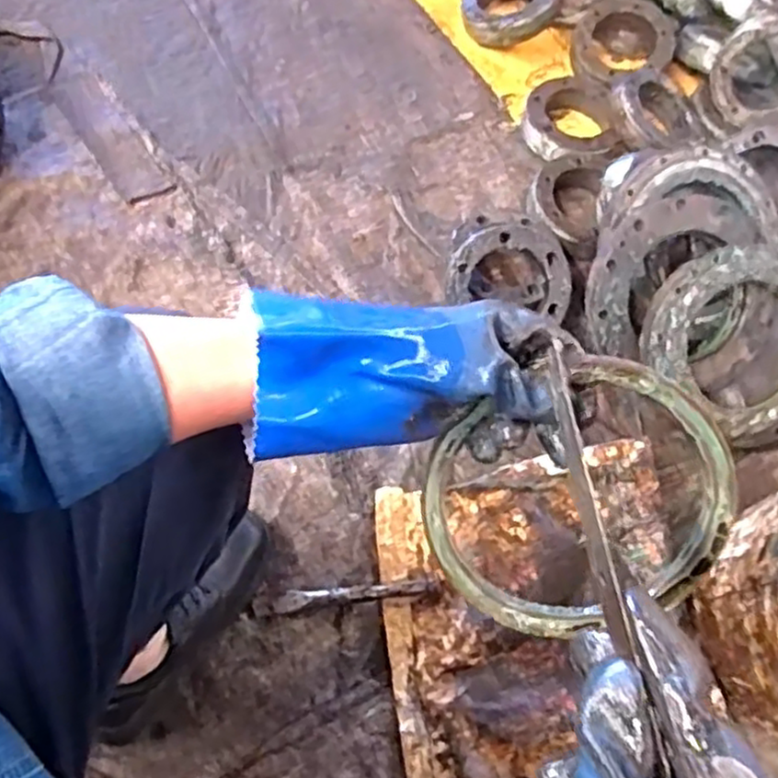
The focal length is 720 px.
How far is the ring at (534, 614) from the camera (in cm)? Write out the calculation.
Edges: (422, 496), (737, 496)
True span parallel to the image plane ≈ 20.3 cm
Span in the image = 737 - 422 = 315 px
Distance = focal length * true span / span in the image = 720 * 20.3 / 315 = 46.4 cm
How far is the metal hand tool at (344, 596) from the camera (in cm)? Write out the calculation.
Edges: (251, 607), (436, 581)
True span parallel to the image plane ≈ 21.3 cm
Span in the image = sqrt((436 - 251)^2 + (607 - 581)^2) = 187 px
Distance = focal length * true span / span in the image = 720 * 21.3 / 187 = 82.0 cm
